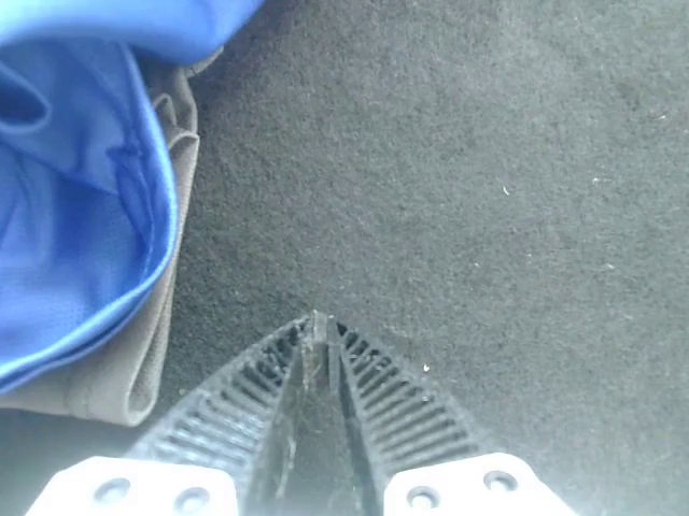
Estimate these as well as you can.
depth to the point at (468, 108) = 15 centimeters
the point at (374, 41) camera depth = 15 centimeters
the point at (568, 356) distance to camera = 14 centimeters
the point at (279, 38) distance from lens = 16 centimeters
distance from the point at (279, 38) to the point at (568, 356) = 13 centimeters
